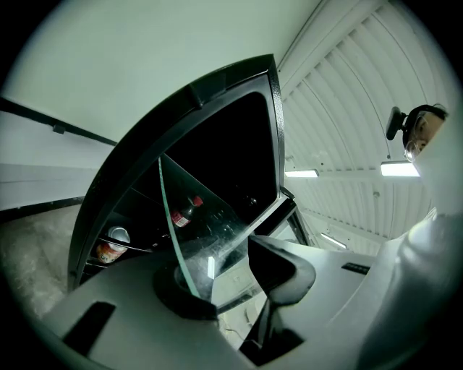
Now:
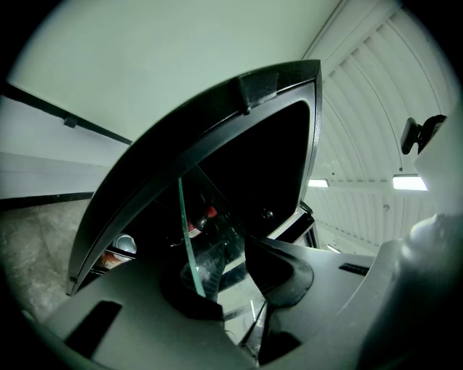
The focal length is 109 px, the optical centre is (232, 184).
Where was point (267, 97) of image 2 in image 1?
[217, 94]
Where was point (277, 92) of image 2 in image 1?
[226, 88]
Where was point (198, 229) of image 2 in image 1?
[186, 218]
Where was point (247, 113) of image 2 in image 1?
[200, 108]
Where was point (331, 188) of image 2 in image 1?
[321, 178]
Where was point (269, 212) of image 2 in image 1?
[252, 199]
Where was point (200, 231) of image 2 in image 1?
[188, 220]
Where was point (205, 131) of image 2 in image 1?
[170, 125]
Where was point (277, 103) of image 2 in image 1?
[229, 97]
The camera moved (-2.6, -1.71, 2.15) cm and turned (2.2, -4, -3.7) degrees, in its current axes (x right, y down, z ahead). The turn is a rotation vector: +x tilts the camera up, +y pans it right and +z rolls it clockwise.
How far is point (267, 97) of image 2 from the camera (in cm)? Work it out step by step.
Same point in image 1: (217, 94)
Lens distortion: too large to triangulate
Depth by eye ≈ 6.1 cm
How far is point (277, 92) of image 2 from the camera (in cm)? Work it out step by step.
Same point in image 1: (226, 88)
Lens distortion: too large to triangulate
Depth by eye ≈ 6.2 cm
